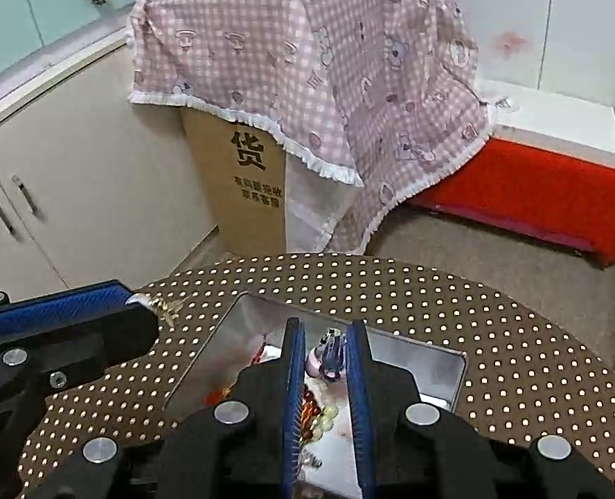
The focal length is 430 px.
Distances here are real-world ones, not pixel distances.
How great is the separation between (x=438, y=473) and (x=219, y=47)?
2.959 ft

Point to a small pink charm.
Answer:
(328,360)

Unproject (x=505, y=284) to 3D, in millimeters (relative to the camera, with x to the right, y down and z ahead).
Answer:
(567, 106, 1135)

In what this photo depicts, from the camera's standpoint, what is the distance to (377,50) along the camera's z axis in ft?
3.04

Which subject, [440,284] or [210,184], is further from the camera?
[210,184]

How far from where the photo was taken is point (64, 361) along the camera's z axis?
9.8 centimetres

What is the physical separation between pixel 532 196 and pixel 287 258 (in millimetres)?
960

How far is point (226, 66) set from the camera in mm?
842

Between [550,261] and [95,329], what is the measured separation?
1318mm

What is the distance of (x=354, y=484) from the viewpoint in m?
0.23

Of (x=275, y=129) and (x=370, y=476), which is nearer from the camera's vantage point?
(x=370, y=476)

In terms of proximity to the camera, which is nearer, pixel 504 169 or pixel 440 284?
pixel 440 284

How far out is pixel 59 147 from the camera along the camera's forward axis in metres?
0.81

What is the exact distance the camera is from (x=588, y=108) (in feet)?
3.45

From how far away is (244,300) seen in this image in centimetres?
26.5

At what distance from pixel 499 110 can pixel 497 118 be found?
56mm

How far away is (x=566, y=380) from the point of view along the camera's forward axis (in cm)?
25.0

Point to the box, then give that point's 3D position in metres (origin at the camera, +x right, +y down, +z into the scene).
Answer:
[226, 341], at (-0.050, 0.056, 0.255)

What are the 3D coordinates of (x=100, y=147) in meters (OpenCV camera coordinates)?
(-0.490, -0.234, 0.908)
